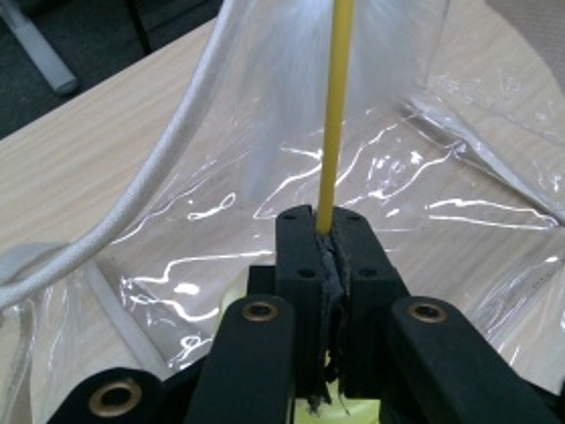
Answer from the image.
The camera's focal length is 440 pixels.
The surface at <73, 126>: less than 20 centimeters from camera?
no
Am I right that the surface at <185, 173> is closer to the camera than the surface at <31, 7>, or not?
yes
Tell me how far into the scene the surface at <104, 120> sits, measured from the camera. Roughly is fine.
~35 centimeters
